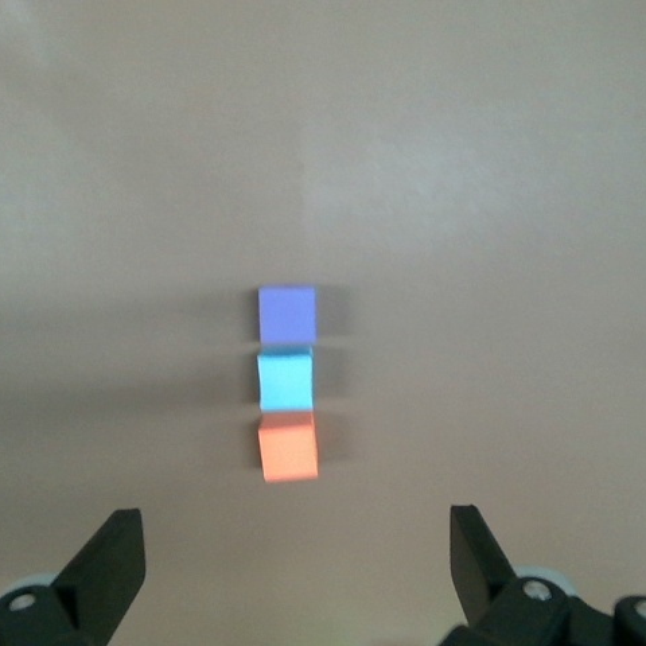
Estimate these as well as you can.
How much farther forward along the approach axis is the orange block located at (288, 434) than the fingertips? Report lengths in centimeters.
43.2 cm
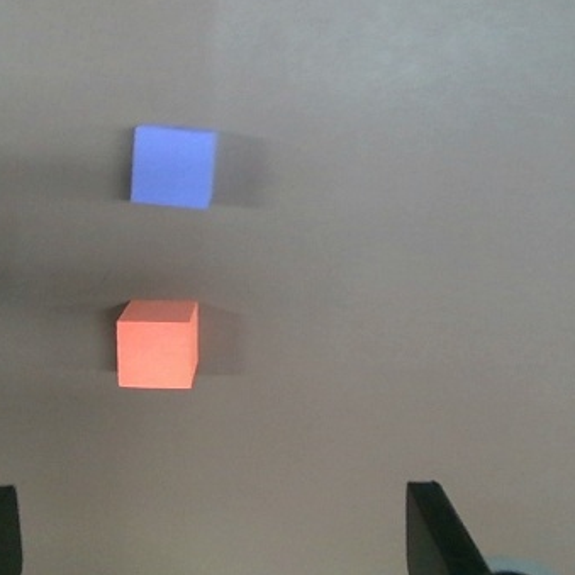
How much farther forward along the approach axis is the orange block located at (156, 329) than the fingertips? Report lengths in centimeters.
39.0 cm
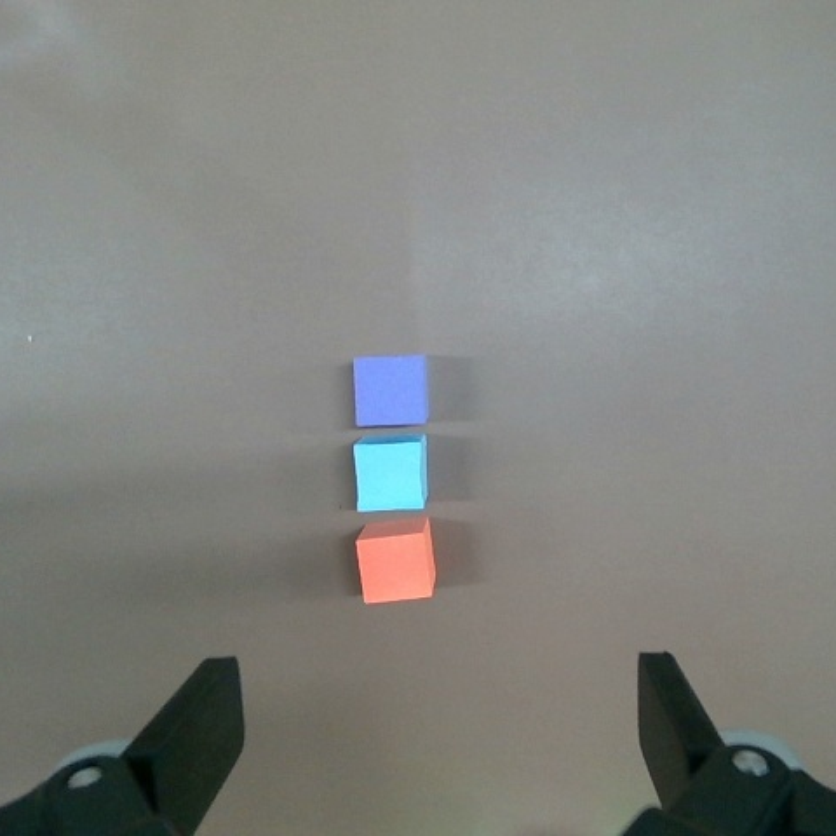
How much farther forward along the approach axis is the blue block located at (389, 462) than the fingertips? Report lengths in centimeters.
43.7 cm
